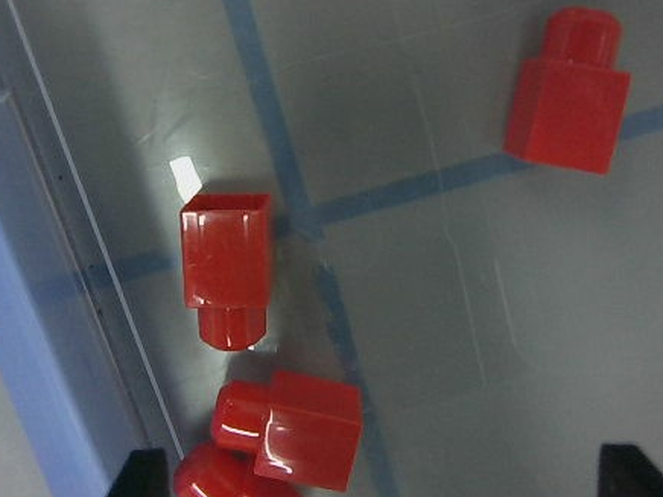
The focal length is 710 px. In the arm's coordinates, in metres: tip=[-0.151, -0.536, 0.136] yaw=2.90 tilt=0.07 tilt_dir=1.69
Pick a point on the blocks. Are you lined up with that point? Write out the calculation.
Blocks: pixel (227, 260)
Spot straight below the gripper: (347, 290)
Offset right in the image ≈ -0.044 m
Offset up in the image ≈ 0.024 m
Image right, in the arm's axes = (cos(yaw), sin(yaw)) = (cos(2.90), sin(2.90)) = (-0.971, 0.239)
Image up, in the arm's axes = (-sin(yaw), cos(yaw)) = (-0.239, -0.971)
Move = offset right × image right + offset up × image up = -0.044 × (-0.971, 0.239) + 0.024 × (-0.239, -0.971) = (0.037, -0.034) m
New position = tip + move = (-0.151, -0.536) + (0.037, -0.034) = (-0.114, -0.570) m
Length of the move = √(0.037² + (-0.034)²) = 0.050 m
Lined up (within 0.02 m)? 0.050 ≥ 0.02, so no
